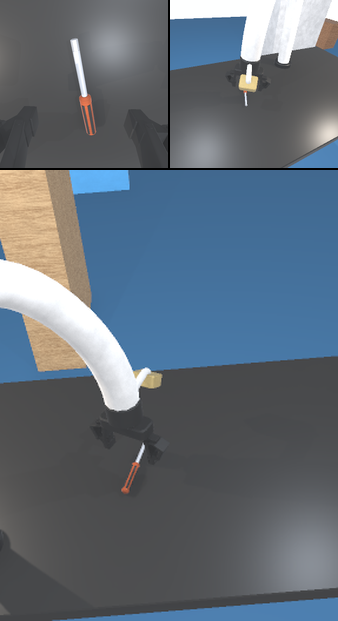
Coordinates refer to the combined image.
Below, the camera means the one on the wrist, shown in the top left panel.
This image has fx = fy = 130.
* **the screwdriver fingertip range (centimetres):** 2.7
